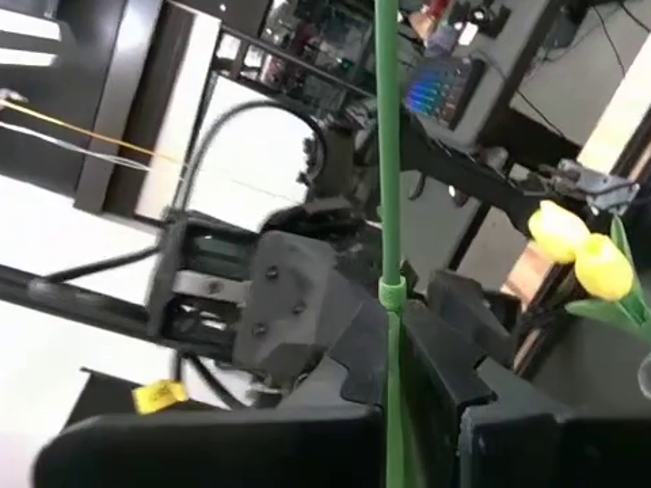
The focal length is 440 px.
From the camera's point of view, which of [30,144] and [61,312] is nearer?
[61,312]

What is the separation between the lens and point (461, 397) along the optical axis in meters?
0.060

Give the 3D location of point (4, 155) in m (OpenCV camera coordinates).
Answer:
(-2.315, -0.643, 3.343)

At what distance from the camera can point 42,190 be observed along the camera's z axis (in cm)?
348.1

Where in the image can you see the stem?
(388, 204)

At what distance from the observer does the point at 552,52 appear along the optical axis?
239.2 cm

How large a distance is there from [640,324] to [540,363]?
15.86 inches

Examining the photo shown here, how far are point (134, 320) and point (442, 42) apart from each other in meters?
0.984

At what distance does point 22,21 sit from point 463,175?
77.51 inches

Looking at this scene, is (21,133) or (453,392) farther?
(21,133)

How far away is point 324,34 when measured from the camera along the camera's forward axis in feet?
10.885

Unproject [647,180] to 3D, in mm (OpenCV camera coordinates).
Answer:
(458, -90, 587)

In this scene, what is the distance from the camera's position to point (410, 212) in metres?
1.247

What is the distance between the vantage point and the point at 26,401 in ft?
8.961

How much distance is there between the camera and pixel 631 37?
1.832m

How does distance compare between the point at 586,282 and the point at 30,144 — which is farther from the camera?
the point at 30,144

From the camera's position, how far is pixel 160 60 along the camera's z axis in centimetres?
319.5

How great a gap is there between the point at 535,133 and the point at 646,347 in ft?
1.716
